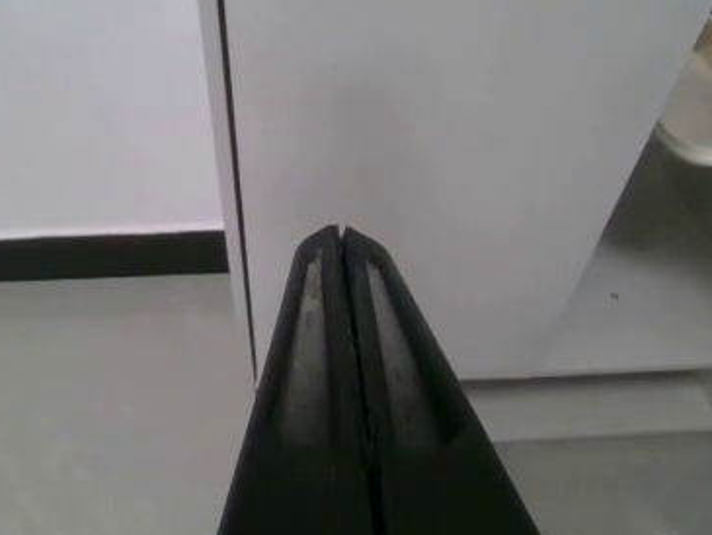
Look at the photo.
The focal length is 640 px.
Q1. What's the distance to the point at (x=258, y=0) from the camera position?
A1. 26.8 centimetres

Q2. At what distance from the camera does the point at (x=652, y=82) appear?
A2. 32.8 centimetres

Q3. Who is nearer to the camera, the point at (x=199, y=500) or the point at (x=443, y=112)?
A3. The point at (x=443, y=112)

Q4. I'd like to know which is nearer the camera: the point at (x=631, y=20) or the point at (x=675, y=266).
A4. The point at (x=631, y=20)

